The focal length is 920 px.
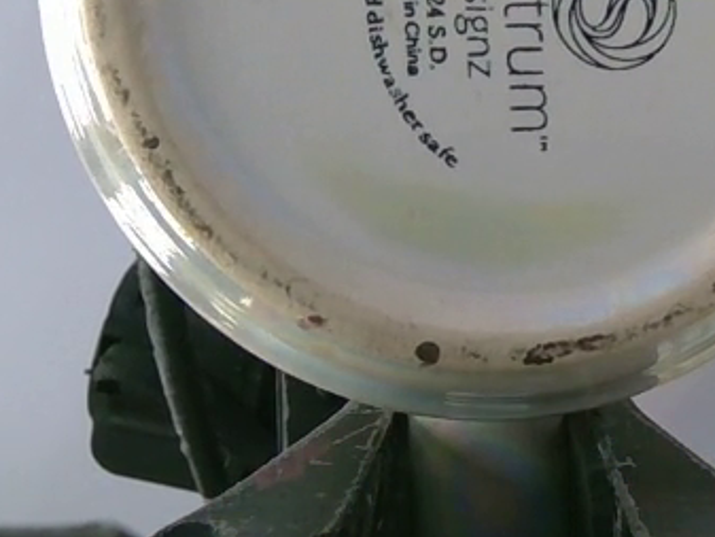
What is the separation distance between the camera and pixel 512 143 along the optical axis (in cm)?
8.2

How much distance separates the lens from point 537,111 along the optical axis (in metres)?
0.081

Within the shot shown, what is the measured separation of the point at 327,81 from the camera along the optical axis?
3.26 inches

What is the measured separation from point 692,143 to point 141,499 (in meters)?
0.685

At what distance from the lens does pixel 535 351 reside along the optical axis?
81 mm

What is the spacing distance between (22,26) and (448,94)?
64.8 centimetres

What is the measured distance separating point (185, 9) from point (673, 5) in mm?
44

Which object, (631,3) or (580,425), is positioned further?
(580,425)

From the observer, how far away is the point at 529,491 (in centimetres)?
10.2

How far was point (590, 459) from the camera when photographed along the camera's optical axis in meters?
0.095

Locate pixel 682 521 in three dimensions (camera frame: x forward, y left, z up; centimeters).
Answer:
(7.5, -2.8, -2.2)

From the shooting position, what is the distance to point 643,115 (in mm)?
81

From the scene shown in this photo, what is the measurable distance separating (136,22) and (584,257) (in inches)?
1.75

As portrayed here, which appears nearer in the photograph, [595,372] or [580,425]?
[595,372]

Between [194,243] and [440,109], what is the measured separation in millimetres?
24

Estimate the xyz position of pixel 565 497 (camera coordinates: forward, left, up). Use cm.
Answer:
(10.3, -2.4, -2.6)

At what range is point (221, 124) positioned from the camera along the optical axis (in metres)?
0.084

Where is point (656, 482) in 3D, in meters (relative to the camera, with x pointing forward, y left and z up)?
(0.085, -0.028, -0.020)

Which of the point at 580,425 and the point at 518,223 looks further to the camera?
the point at 580,425

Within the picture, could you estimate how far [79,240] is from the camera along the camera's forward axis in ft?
2.267
